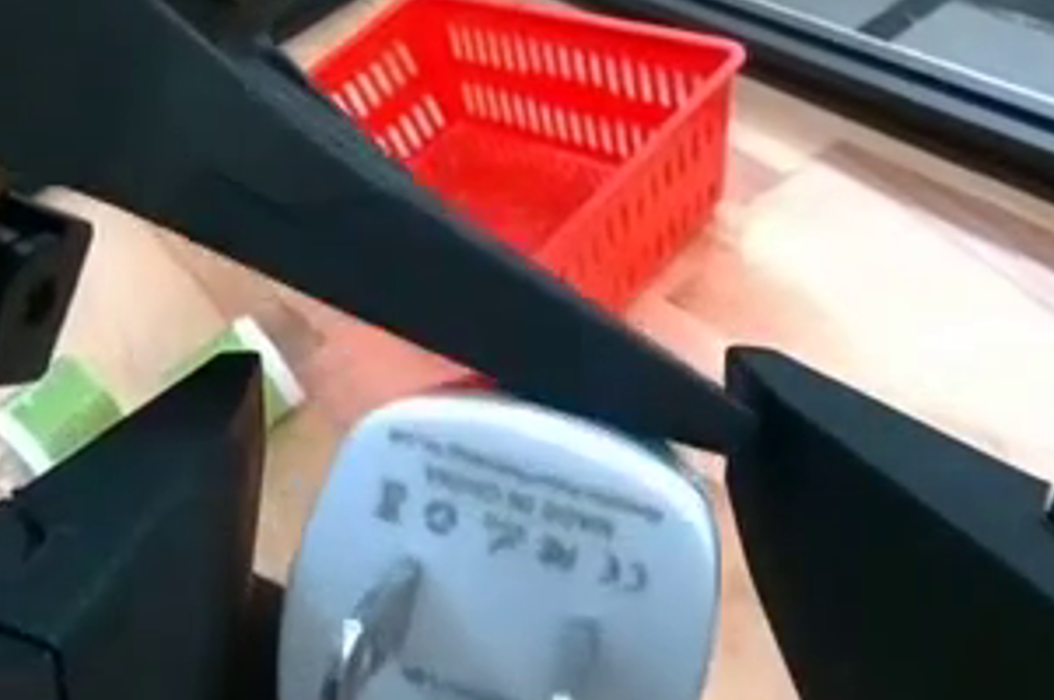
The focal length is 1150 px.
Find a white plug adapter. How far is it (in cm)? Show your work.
Position in the image: (502, 579)
Edges: (296, 556), (701, 691)
Apparent span = √((701 − 296)² + (691 − 556)²) = 427 px
Real span ≈ 2.9 cm
Depth = focal length × real span ÷ apparent span = 1150 × 2.9 ÷ 427 = 7.8 cm
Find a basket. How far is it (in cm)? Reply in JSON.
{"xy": [548, 110], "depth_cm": 42.1}
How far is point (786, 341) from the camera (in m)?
0.324
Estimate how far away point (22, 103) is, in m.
0.089
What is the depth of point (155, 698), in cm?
7.6
